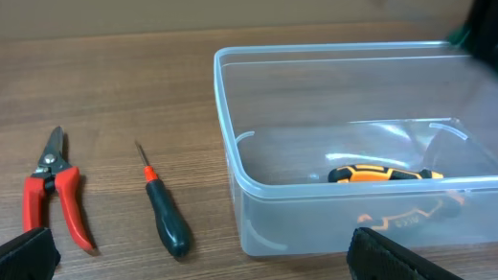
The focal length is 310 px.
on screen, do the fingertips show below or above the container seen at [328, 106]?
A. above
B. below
B.
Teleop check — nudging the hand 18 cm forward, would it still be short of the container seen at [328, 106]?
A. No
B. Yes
B.
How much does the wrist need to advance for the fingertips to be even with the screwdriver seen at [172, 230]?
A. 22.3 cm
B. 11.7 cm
B.
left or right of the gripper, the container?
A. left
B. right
B.
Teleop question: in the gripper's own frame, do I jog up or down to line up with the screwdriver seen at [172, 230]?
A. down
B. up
A.
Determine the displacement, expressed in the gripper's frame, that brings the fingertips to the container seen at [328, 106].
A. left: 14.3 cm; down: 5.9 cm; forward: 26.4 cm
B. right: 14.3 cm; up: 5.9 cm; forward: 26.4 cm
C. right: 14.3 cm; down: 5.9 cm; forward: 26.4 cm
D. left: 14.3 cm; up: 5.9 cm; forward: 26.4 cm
C.
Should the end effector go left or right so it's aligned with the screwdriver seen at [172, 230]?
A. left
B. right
A.
